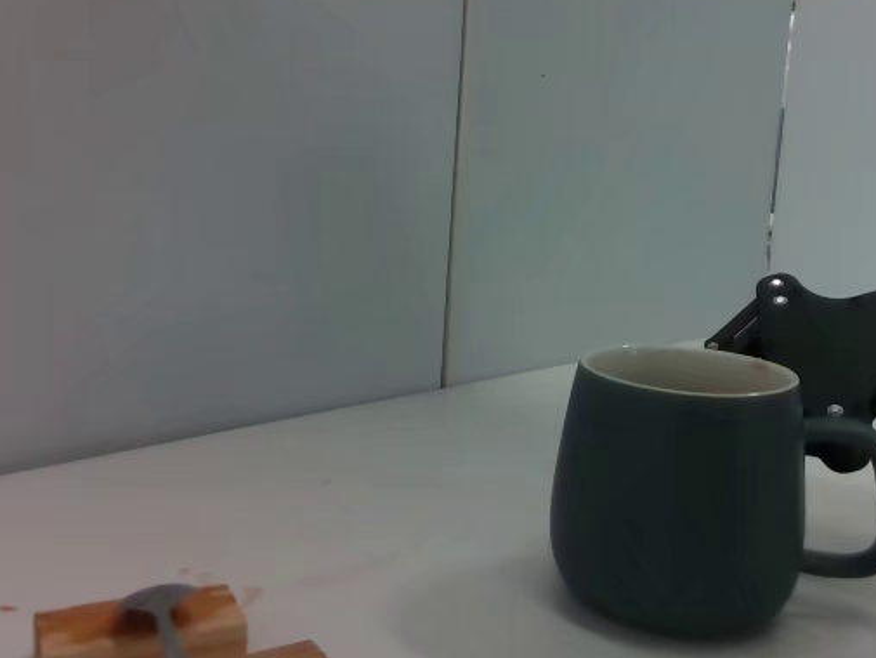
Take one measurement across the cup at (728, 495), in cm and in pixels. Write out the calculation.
Real span ≈ 9.9 cm
Endpoints: (708, 635), (748, 359)
Apparent span = √((748 - 708)² + (635 - 359)²) = 279 px
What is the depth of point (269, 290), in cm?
57.2
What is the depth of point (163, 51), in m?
0.504
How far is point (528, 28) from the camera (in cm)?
67.6
